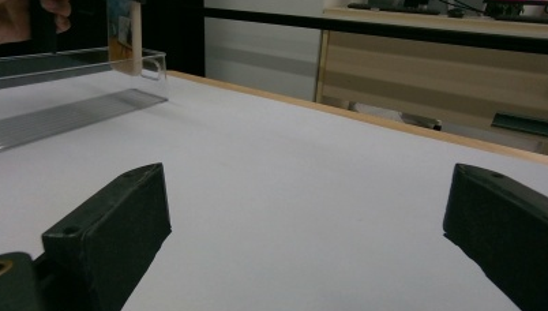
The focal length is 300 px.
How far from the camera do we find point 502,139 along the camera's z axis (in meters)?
1.25

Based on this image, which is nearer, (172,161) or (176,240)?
(176,240)

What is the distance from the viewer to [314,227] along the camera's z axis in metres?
0.23

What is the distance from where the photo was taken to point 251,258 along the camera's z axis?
205mm

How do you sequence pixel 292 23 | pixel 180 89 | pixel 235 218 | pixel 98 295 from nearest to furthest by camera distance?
1. pixel 98 295
2. pixel 235 218
3. pixel 180 89
4. pixel 292 23

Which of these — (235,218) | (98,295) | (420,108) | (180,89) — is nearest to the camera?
(98,295)

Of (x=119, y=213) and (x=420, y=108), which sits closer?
(x=119, y=213)

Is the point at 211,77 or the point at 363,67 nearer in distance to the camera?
the point at 363,67

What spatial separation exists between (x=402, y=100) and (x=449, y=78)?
213 mm

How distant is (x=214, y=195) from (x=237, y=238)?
58 millimetres

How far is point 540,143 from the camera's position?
46.76 inches

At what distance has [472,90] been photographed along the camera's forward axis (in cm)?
123.2

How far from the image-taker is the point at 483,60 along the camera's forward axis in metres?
1.17

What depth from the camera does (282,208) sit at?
0.832 ft

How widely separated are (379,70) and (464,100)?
387 millimetres

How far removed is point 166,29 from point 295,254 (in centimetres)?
142.3

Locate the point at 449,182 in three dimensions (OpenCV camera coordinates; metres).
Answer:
(0.181, 0.028, 0.301)

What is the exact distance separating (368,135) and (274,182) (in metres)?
0.17

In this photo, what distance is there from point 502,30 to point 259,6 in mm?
1068

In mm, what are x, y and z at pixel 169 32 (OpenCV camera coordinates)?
(-486, -576, 1384)

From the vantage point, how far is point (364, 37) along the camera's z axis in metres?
1.37

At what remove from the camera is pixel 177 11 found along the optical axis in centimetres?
138.6

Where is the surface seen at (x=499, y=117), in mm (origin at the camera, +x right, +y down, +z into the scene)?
(953, -158, 1225)
